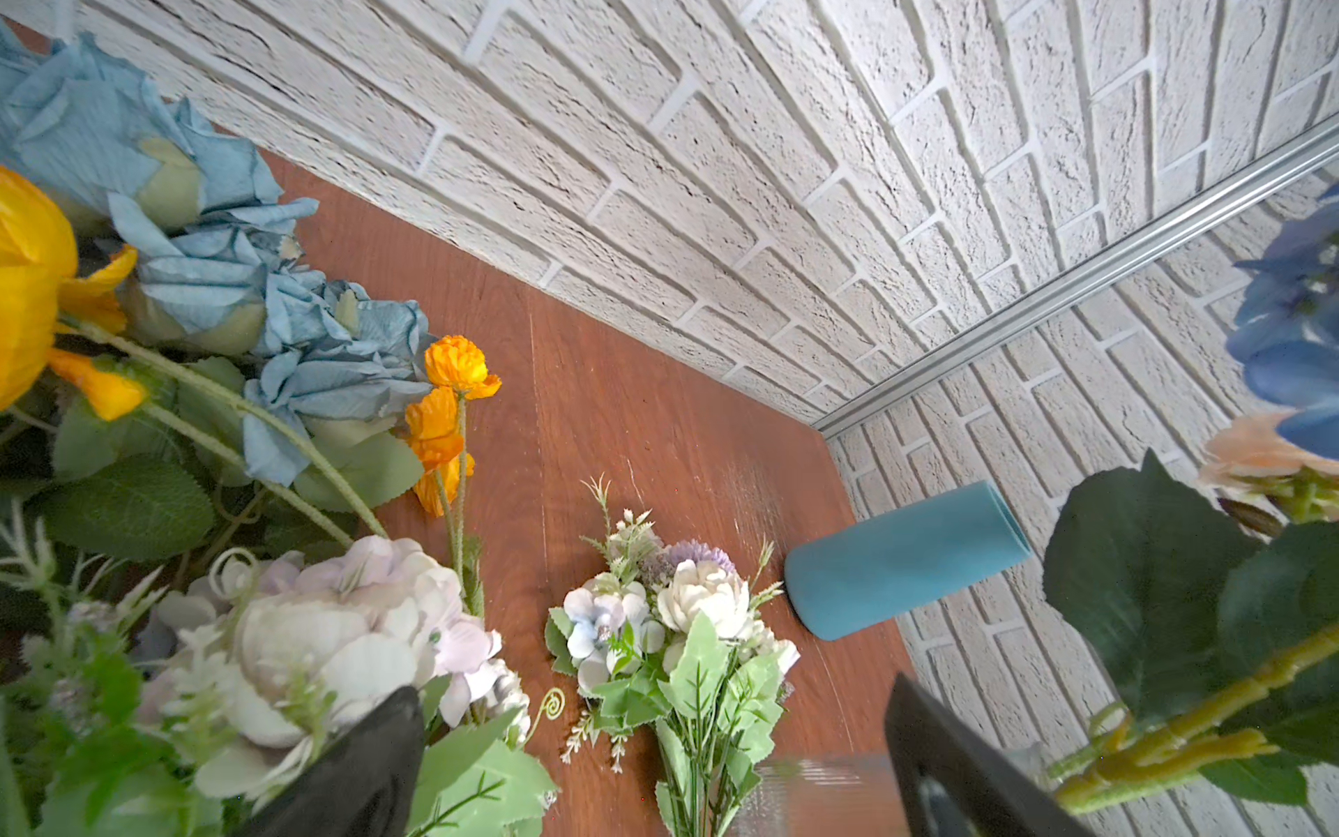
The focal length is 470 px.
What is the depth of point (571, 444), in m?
0.393
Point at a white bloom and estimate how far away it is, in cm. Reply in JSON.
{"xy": [708, 591], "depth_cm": 26.6}
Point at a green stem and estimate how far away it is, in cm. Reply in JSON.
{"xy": [100, 338], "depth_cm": 14.2}
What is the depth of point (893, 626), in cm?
68.1
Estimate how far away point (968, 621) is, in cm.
67.8
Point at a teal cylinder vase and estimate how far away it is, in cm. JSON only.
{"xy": [923, 550], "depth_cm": 43.4}
